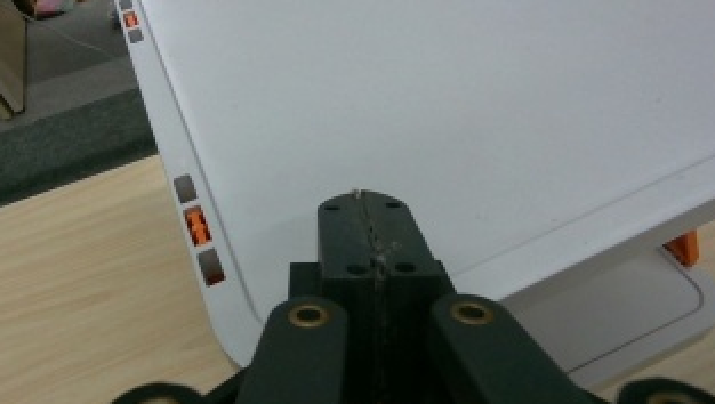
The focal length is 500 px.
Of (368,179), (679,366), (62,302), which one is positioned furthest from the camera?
(62,302)

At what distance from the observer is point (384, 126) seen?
0.468 ft

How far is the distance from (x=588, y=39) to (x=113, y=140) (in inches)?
56.37

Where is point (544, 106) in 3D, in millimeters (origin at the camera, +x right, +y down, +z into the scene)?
(52, -27, 144)

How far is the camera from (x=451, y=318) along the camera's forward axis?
70 mm

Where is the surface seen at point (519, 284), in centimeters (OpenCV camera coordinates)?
(3.3, 1.7, 10.6)

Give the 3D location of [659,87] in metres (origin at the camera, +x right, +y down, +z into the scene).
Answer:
(0.084, -0.032, 0.145)

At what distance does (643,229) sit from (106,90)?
1687mm

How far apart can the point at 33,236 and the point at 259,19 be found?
270mm

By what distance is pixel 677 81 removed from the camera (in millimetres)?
146

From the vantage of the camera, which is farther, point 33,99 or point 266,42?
point 33,99

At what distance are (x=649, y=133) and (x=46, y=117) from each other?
5.523 feet

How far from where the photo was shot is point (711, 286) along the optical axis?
282 mm

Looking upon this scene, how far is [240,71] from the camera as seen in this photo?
0.162 m

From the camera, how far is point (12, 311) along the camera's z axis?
0.992ft

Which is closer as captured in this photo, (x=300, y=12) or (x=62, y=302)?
(x=300, y=12)

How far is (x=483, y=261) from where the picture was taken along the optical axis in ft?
0.366

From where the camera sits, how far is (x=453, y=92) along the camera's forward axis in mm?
150

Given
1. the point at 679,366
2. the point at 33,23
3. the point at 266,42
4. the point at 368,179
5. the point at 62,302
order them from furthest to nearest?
the point at 33,23 → the point at 62,302 → the point at 679,366 → the point at 266,42 → the point at 368,179

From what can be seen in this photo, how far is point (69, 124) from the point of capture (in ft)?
4.648

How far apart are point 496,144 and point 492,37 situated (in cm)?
5.0

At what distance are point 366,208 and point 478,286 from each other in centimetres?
2.9

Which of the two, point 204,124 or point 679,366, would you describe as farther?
point 679,366
